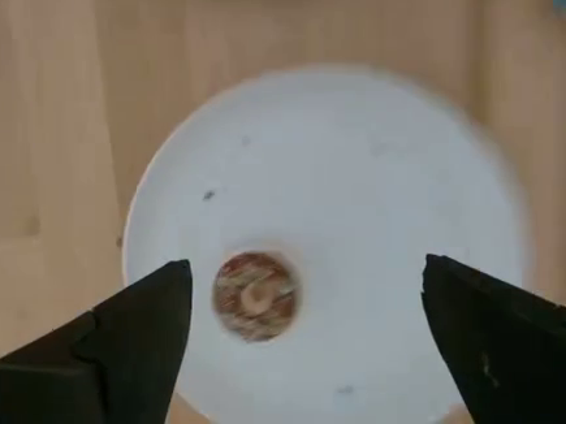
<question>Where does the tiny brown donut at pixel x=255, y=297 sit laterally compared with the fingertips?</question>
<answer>Left 1.6 centimetres</answer>
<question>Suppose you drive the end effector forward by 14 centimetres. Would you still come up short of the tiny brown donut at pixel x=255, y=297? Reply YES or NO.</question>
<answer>NO</answer>
